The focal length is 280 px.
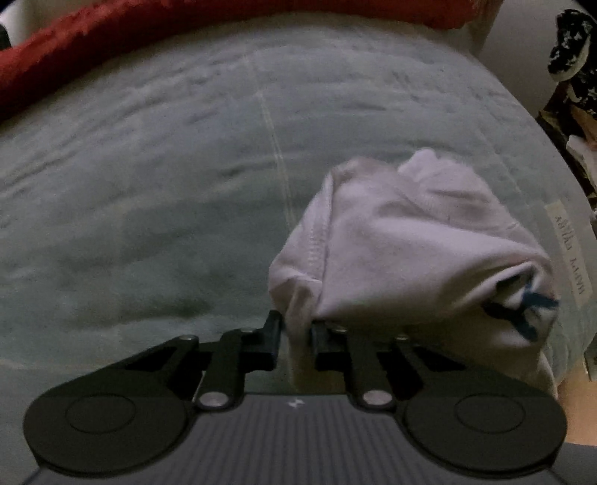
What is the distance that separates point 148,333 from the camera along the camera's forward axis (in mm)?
178

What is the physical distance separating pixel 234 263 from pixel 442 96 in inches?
15.11

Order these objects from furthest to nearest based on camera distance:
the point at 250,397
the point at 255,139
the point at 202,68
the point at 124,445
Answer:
1. the point at 202,68
2. the point at 255,139
3. the point at 250,397
4. the point at 124,445

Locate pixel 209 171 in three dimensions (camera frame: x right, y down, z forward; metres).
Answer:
(-0.080, -0.071, 0.238)

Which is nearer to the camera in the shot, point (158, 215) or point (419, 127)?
point (158, 215)

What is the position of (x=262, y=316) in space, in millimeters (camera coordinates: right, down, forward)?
(-24, 47, 190)

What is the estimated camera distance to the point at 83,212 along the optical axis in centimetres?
21.7

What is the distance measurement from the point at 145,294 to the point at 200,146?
152mm

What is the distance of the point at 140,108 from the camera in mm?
288

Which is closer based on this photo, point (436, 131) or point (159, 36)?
point (436, 131)

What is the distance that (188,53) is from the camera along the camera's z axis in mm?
354

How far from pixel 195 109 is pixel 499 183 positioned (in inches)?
14.81

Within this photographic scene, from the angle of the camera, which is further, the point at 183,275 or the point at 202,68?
the point at 202,68

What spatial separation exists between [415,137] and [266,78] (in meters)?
0.20

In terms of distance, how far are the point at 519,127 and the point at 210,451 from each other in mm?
574

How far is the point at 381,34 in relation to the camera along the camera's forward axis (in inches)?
16.46

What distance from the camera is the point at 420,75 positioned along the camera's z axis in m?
0.35

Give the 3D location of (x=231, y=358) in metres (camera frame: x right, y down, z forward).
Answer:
(-0.021, 0.035, 0.083)

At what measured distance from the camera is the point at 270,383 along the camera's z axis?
0.17m

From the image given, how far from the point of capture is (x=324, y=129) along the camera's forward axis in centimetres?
26.9

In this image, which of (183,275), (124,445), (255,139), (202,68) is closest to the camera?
(124,445)

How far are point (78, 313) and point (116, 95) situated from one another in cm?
33.1

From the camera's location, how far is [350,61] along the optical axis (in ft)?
1.12
